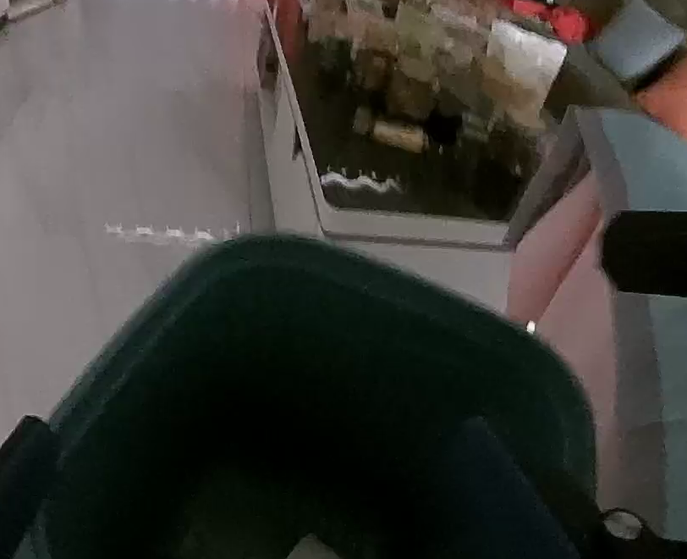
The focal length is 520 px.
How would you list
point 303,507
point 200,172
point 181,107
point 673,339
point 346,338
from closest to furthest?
1. point 673,339
2. point 346,338
3. point 303,507
4. point 200,172
5. point 181,107

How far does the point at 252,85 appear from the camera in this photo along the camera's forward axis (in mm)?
1839

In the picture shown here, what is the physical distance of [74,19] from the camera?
2123mm

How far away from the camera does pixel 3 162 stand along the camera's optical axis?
122.7 cm

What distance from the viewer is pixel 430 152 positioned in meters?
0.89

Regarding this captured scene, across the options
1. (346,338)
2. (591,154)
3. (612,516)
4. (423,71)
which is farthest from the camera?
(423,71)

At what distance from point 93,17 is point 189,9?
0.52 m

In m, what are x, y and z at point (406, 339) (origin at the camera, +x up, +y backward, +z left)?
(-0.027, -0.236, -0.029)

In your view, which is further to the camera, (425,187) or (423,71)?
(423,71)

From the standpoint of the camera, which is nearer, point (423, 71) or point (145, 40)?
point (423, 71)

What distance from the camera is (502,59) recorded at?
956mm

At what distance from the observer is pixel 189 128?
5.068 feet

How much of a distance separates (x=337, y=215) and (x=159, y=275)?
1.757ft

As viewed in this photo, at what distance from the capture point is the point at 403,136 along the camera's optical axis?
86.5cm

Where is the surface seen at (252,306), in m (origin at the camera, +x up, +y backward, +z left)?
(-0.012, -0.229, 0.040)

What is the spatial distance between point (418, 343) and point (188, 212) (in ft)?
3.67

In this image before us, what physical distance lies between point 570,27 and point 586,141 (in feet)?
7.39

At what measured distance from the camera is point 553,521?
0.238 ft

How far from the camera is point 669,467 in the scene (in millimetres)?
142

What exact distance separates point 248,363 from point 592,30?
2.55 meters

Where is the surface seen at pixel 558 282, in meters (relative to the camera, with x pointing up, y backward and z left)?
(-0.003, -0.415, -0.183)

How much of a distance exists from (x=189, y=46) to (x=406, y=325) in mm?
2189

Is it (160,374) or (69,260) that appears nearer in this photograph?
(160,374)
